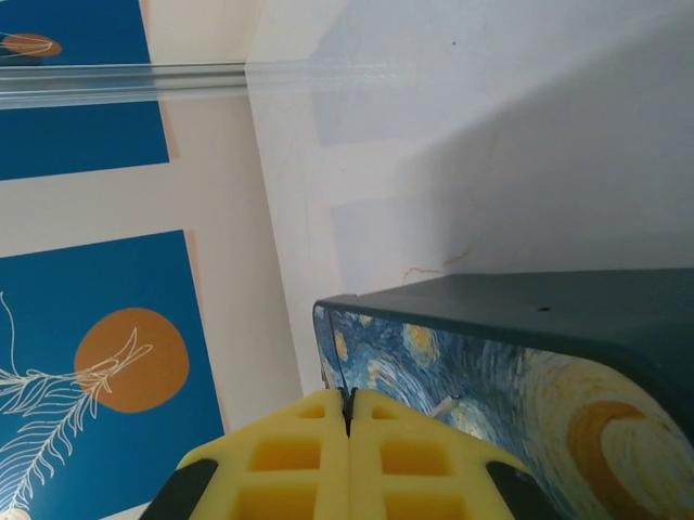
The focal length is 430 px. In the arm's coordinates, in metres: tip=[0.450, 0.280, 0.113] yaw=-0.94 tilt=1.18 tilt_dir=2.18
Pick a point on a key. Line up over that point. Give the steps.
Key: at (346, 397)
Going straight down, the gripper lands at: (653, 319)
Error right in the picture ≈ 0.004 m
Error up in the picture ≈ 0.009 m (measured parallel to the ground, though from here the point appears below the landing spot)
Picture right, in the arm's axes = (cos(yaw), sin(yaw)) = (cos(-0.94), sin(-0.94)) = (0.590, -0.808)
Picture up, in the arm's axes = (-sin(yaw), cos(yaw)) = (0.808, 0.590)
Move = error right × picture right + error up × picture up = 0.004 × (0.590, -0.808) + 0.009 × (0.808, 0.590) = (0.010, 0.002) m
Goal = tip + move = (0.450, 0.280) + (0.010, 0.002) = (0.460, 0.282) m
Distance to move = √(0.010² + 0.002²) = 0.010 m
Already lined up (within 0.02 m)? 0.010 < 0.02, so yes
